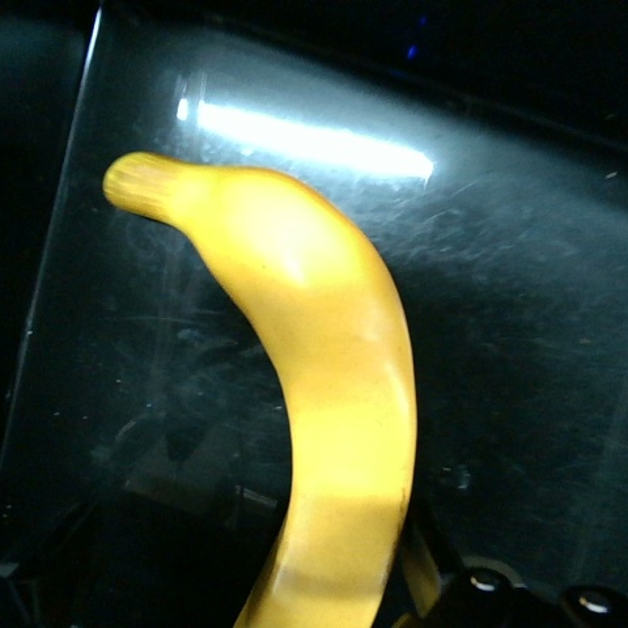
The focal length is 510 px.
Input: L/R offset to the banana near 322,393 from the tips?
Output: 19 millimeters right
